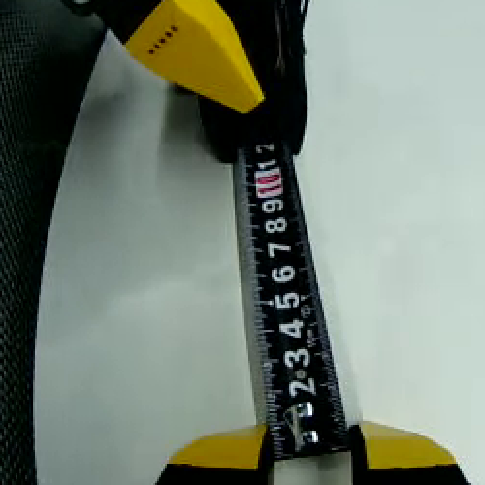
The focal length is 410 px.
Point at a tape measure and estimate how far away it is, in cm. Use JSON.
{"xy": [299, 392], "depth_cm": 11.9}
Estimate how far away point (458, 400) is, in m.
0.129
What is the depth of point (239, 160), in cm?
17.2
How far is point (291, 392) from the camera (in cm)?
11.9
